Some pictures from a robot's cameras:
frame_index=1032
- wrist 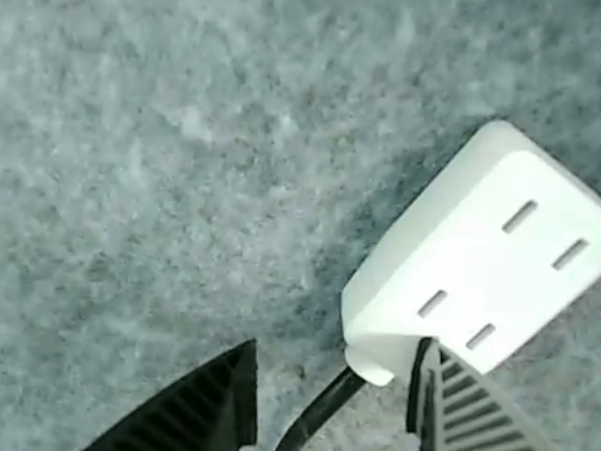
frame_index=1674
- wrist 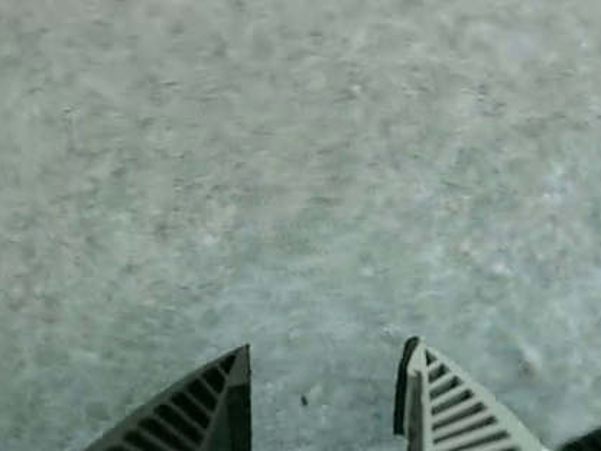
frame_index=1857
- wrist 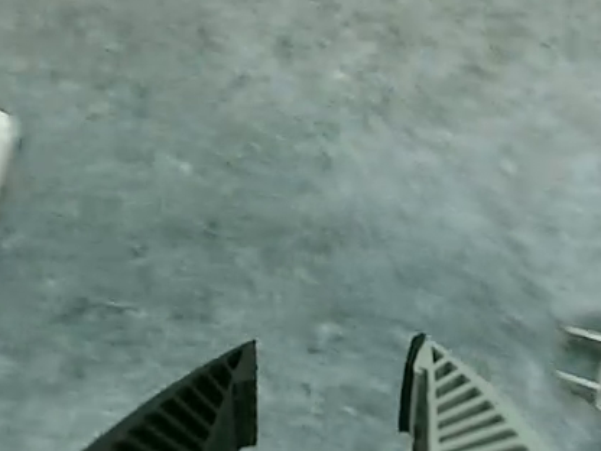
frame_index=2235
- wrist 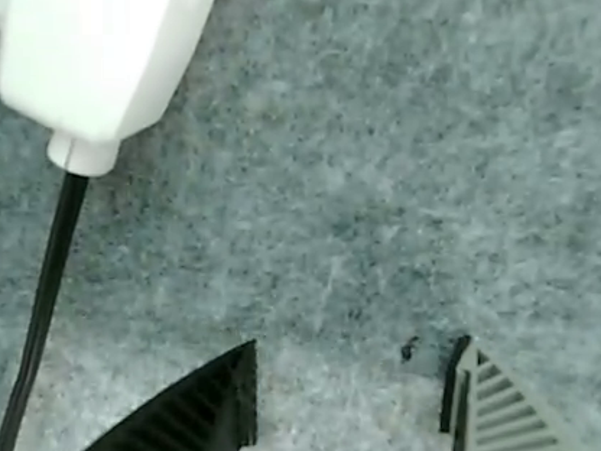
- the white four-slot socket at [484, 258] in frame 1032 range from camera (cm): 13
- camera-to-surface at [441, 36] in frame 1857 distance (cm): 20
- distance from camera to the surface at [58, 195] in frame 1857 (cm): 19
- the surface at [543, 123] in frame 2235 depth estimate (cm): 11
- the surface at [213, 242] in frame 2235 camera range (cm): 12
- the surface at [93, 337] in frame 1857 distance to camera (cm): 19
